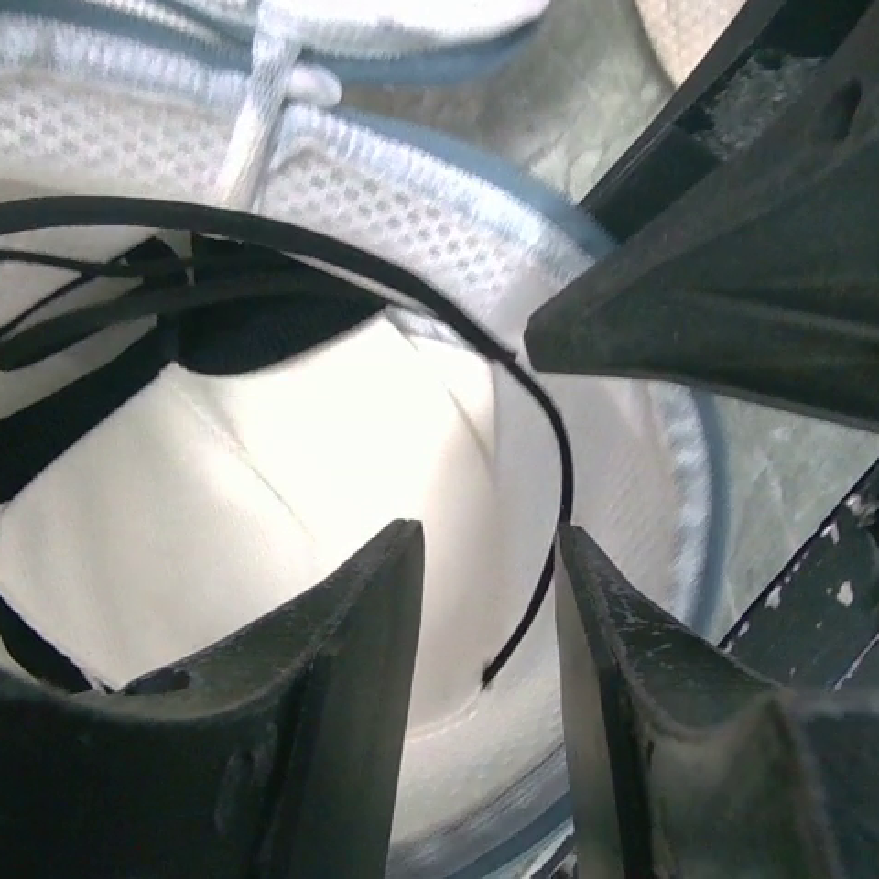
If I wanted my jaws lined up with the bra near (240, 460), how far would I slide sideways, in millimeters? 71 mm to the left
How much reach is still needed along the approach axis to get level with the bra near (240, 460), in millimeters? 52 mm
